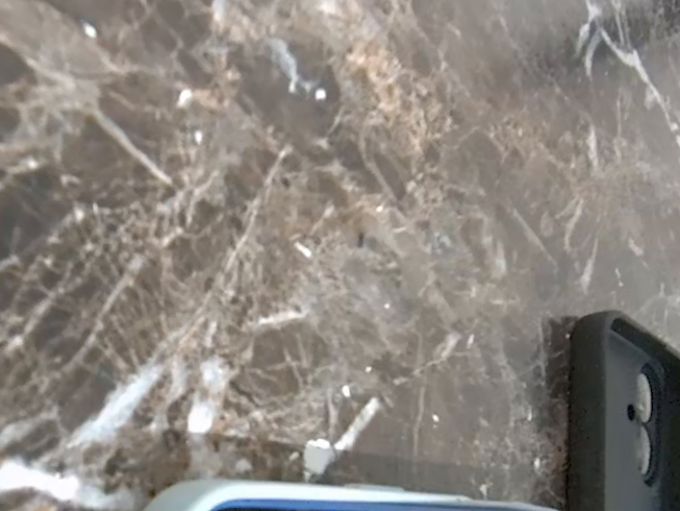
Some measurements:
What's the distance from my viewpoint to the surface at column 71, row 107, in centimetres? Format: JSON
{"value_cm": 10.4}

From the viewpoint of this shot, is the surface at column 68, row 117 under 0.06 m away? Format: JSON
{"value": false}

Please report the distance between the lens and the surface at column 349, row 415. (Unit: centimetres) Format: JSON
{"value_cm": 14.9}

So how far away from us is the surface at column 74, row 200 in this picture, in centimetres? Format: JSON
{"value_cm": 10.1}

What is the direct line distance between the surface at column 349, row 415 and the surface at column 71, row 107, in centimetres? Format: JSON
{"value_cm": 8.1}

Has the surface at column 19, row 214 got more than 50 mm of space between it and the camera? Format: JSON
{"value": true}

